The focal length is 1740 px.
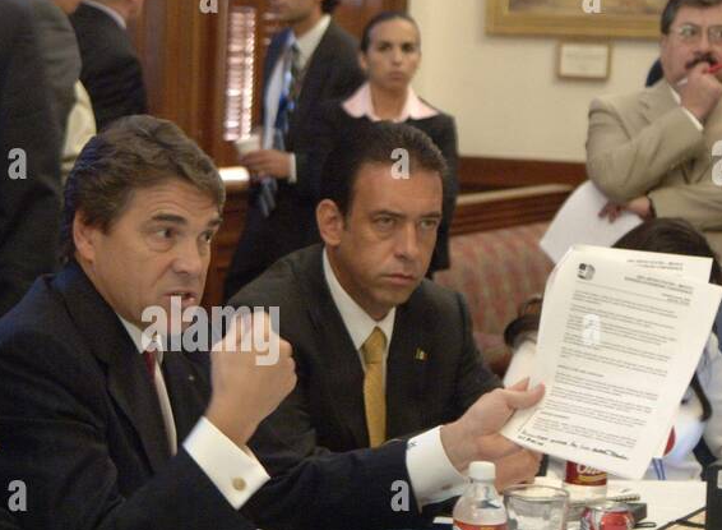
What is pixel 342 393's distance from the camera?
316 centimetres

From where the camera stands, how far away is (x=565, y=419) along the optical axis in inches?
96.6

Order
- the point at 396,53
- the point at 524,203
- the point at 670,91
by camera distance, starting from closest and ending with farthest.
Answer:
the point at 670,91
the point at 396,53
the point at 524,203

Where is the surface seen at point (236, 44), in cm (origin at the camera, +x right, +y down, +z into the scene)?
(-56, -98, 783)

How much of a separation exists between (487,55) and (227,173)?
9.25ft

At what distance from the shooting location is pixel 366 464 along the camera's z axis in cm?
273

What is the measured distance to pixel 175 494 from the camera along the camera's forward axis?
2.22 meters

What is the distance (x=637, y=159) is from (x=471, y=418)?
2.46 m

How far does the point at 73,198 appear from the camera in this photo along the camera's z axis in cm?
269

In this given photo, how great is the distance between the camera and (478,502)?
7.52 ft

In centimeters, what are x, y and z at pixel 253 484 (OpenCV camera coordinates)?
(-14, 29, 225)

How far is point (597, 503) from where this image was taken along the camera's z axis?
2.47 m

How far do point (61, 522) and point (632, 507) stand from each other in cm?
87

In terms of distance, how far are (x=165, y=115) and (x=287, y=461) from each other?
15.2 feet

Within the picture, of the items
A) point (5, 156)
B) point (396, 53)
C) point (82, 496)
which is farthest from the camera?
point (396, 53)

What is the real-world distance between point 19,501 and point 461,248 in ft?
13.5

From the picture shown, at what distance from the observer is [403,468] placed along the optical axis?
2.72 m

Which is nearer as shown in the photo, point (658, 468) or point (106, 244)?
point (106, 244)

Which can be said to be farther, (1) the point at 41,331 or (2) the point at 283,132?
(2) the point at 283,132

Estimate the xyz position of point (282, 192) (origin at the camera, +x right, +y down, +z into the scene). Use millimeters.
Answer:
(-266, -245, 5903)

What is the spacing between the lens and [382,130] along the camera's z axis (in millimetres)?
3270

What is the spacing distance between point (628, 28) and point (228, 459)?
724 centimetres

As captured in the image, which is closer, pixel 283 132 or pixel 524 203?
pixel 283 132
